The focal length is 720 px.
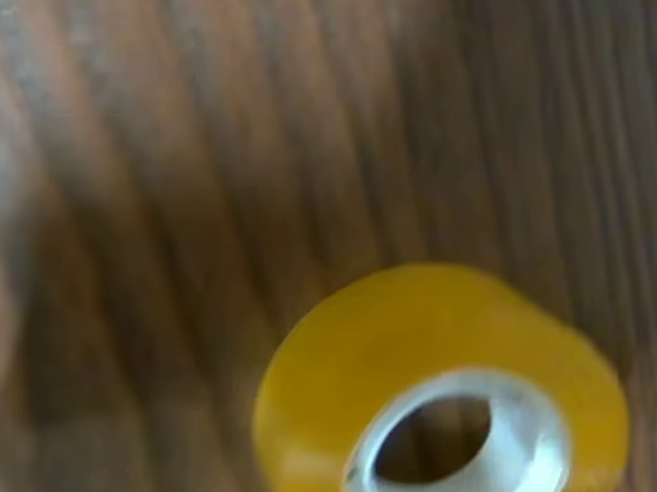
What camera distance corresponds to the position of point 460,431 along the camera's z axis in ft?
0.43

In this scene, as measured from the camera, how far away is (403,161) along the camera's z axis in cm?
11.3

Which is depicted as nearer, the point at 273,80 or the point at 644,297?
the point at 273,80

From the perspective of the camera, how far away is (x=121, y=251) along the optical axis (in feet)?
0.34

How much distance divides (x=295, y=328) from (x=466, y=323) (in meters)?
0.03

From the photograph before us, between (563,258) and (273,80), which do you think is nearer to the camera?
(273,80)

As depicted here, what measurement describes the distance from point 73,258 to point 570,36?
8.0cm

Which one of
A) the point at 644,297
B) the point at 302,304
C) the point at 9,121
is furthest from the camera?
the point at 644,297

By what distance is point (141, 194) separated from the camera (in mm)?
101

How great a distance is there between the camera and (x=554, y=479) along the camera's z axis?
119 millimetres

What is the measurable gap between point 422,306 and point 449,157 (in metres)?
0.02

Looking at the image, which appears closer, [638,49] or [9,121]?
[9,121]

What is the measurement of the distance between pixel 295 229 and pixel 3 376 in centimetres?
5.1

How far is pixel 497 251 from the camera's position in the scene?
123mm

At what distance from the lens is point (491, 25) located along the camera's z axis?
0.11m

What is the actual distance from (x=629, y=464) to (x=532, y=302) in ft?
0.15

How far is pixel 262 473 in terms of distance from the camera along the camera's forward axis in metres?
0.12

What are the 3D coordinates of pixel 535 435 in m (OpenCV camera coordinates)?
(0.032, 0.031, 0.119)

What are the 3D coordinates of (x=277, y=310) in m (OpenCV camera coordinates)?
(-0.008, 0.010, 0.114)

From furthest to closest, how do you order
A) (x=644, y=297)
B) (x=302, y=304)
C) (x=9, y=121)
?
(x=644, y=297)
(x=302, y=304)
(x=9, y=121)

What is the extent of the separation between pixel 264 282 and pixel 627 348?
0.07m

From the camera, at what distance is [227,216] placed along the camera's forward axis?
106 mm

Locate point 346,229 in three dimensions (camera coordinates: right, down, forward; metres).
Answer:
(0.002, -0.002, 0.113)
